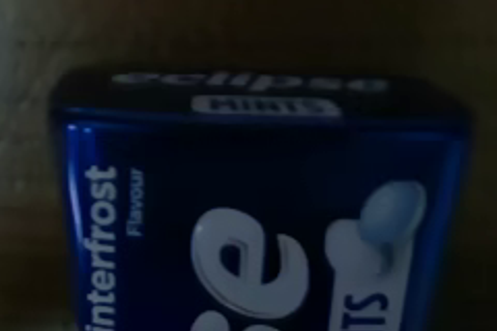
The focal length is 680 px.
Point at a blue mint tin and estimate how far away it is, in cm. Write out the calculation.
Pixel: (255, 265)
Edges: (77, 312), (427, 312)
Apparent size = 427 - 77 = 350 px
Physical size ≈ 3.5 cm
Depth = focal length * physical size / apparent size = 680 * 3.5 / 350 = 6.8 cm
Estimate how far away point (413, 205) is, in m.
0.063
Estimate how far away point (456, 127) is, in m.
0.062
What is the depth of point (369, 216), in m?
0.063
